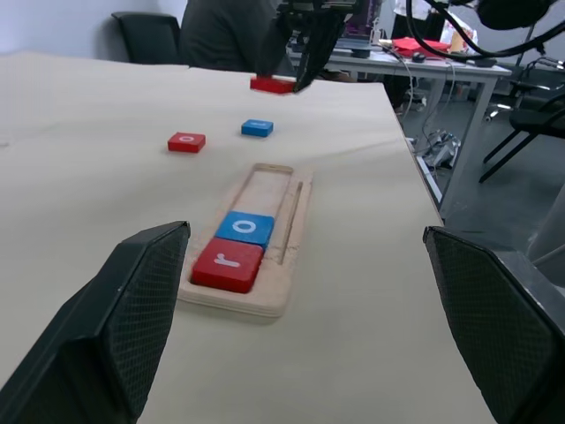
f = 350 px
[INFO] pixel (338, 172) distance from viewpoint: 31.8 centimetres.
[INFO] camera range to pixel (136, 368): 6.6 centimetres.
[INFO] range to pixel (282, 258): 18.9 centimetres.
